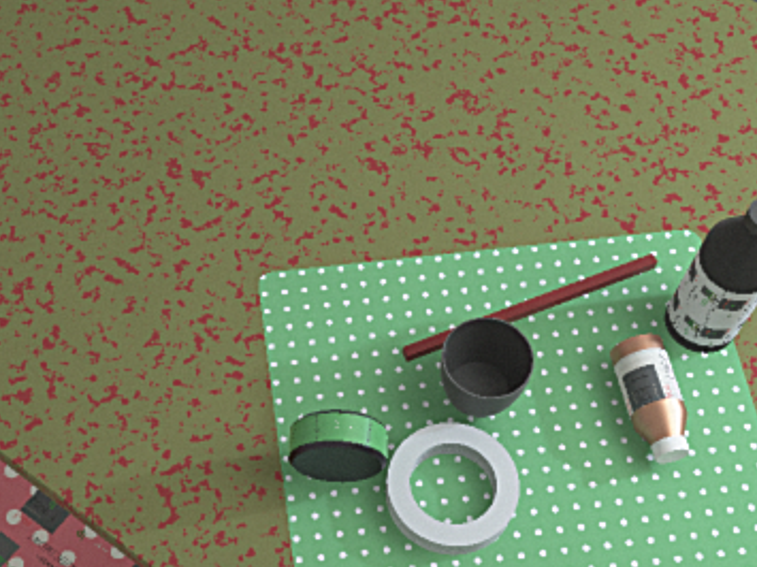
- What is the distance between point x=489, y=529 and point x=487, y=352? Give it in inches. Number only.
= 7
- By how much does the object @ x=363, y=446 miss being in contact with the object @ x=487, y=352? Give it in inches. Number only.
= 3
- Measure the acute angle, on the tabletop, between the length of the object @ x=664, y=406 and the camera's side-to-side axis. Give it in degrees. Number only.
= 78
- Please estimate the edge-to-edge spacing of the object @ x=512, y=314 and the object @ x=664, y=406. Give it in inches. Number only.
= 3
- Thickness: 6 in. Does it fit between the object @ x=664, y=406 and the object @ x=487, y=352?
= nope
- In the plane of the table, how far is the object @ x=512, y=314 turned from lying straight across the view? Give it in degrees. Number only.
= 25
